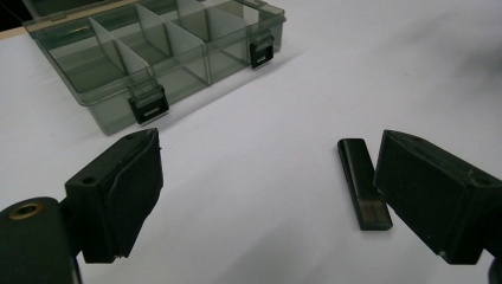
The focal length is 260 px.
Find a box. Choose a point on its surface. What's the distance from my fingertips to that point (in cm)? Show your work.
Where the fingertips would meet: at (273, 159), depth: about 11.4 cm
Box: at (109, 40), depth: about 22.8 cm
Forward = object depth - fingertip depth = 22.8 - 11.4 = 11.4 cm
Right of the fingertips: about -13.6 cm
Down from the fingertips: about -9.8 cm
Distance = sqrt(forward^2 + right^2 + down^2) = sqrt(11.4^2 + (-13.6)^2 + (-9.8)^2) = 20.3 cm
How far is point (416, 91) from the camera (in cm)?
22.6
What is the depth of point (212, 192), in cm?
15.9
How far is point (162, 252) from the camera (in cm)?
13.4
